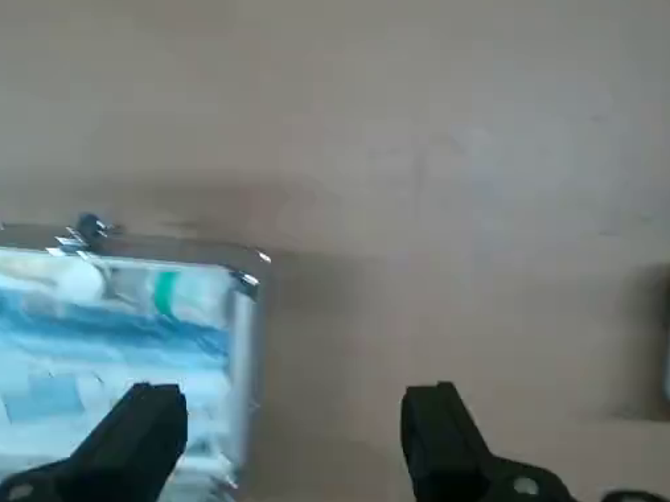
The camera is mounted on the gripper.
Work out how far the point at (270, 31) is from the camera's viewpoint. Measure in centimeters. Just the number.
43.5
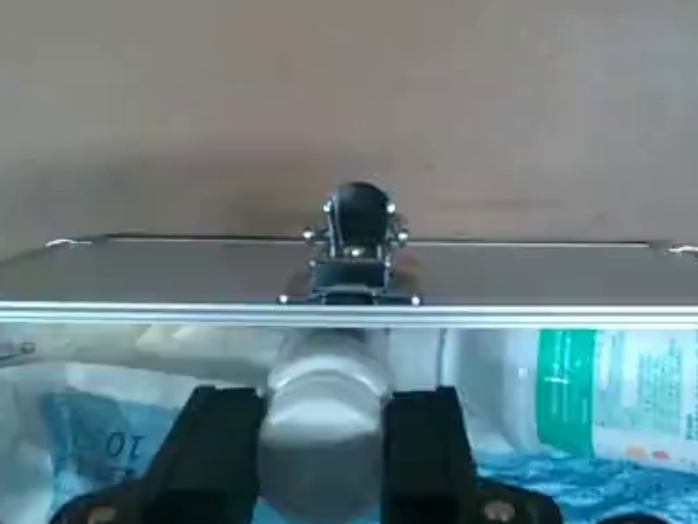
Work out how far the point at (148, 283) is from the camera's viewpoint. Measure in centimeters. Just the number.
19.7
